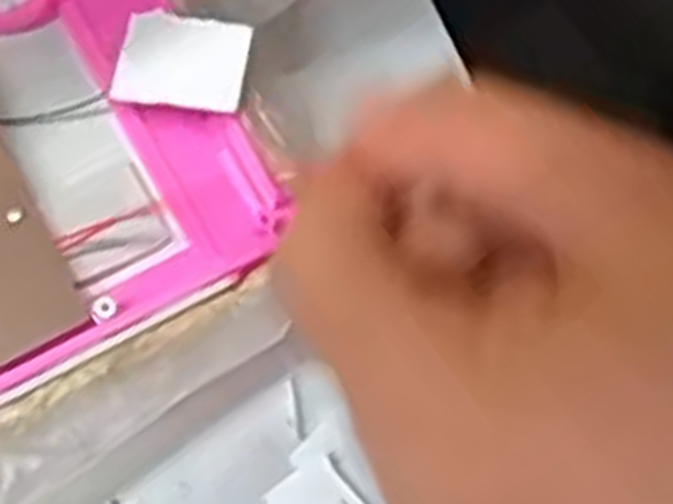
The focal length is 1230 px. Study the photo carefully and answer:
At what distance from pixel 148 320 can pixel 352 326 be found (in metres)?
0.061

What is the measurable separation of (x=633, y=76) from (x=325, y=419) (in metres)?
0.127

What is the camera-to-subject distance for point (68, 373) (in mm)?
254

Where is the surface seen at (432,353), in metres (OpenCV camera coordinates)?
(0.015, 0.016, 0.203)

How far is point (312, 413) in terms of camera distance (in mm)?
298

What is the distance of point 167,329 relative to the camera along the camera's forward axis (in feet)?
0.849

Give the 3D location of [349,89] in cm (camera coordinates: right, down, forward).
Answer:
(0.3, -4.2, 31.9)

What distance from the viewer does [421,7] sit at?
0.322 metres

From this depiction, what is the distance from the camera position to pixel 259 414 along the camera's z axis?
297mm

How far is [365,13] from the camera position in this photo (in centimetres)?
32.4

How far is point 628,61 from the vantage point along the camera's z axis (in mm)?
343

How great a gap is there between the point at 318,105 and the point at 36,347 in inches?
4.10

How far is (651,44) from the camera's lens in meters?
0.341

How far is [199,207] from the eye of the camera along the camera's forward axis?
27.5 centimetres

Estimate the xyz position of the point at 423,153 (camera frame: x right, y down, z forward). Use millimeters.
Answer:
(15, -17, 218)
